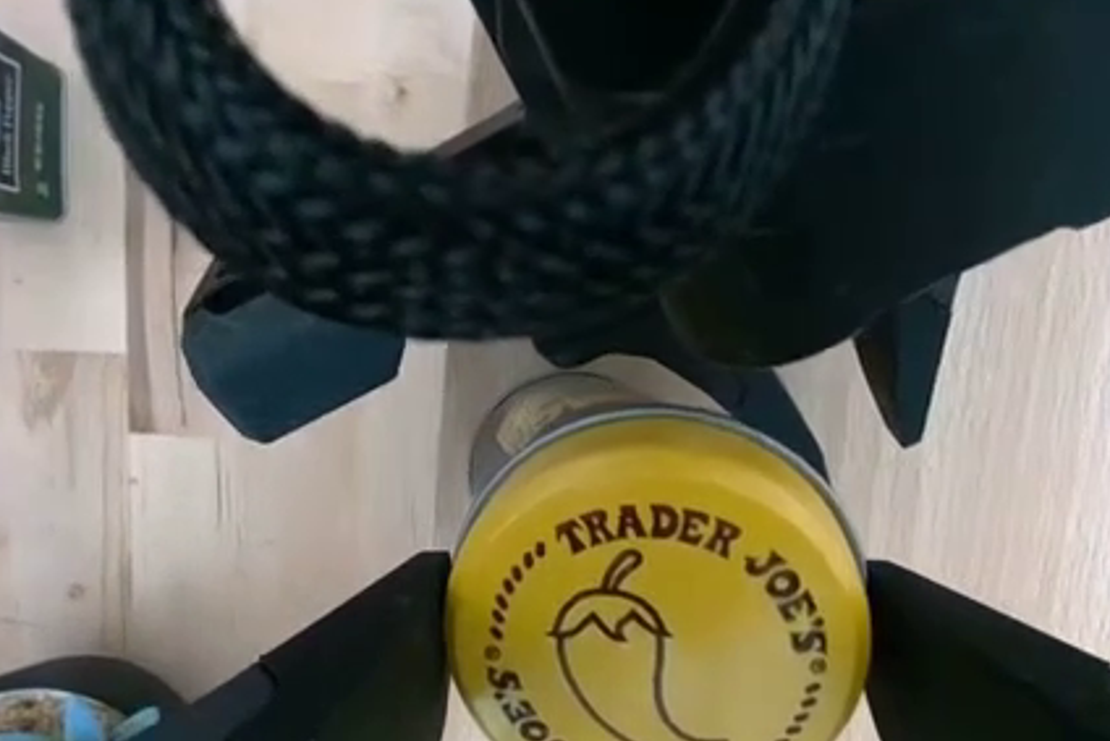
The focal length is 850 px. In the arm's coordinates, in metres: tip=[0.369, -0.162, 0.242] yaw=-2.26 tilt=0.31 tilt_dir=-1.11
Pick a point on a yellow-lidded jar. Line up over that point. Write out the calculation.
Yellow-lidded jar: at (658, 629)
Spot straight below the gripper: (661, 592)
Error right in the image ≈ -0.004 m
Error up in the image ≈ 0.000 m
Image right, in the arm's axes = (cos(yaw), sin(yaw)) = (cos(-2.26), sin(-2.26)) = (-0.636, -0.772)
Image up, in the arm's axes = (-sin(yaw), cos(yaw)) = (0.772, -0.636)
Move = error right * image right + error up * image up = -0.004 * (-0.636, -0.772) + 0.000 * (0.772, -0.636) = (0.003, 0.003) m
Goal = tip + move = (0.369, -0.162) + (0.003, 0.003) = (0.372, -0.159) m
Length of the move = sqrt(0.003^2 + 0.003^2) = 0.004 m
Lined up before the move (within 0.02 m)? 0.004 < 0.02, so yes
